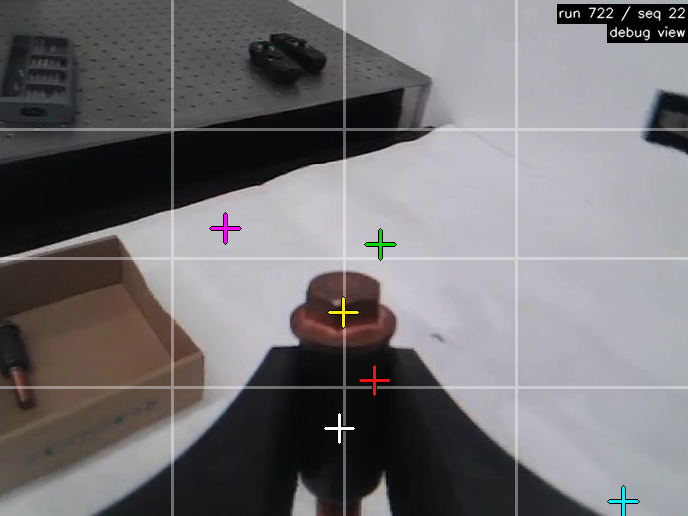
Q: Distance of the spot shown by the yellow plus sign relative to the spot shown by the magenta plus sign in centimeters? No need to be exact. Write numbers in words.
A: Forty-seven centimetres.
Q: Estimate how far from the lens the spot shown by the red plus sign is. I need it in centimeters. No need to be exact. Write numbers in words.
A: Eleven centimetres.
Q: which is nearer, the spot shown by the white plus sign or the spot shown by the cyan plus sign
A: The spot shown by the white plus sign.
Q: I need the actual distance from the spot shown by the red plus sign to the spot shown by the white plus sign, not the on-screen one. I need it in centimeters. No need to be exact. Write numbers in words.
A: One centimetre.
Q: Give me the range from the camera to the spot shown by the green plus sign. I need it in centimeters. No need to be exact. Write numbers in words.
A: Fifty-seven centimetres.
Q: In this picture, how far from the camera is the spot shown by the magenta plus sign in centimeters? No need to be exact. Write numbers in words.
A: Fifty-five centimetres.
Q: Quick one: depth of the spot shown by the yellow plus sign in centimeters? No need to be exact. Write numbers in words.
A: Ten centimetres.
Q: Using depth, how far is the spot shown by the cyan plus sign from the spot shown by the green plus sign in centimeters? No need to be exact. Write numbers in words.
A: Twenty-nine centimetres.
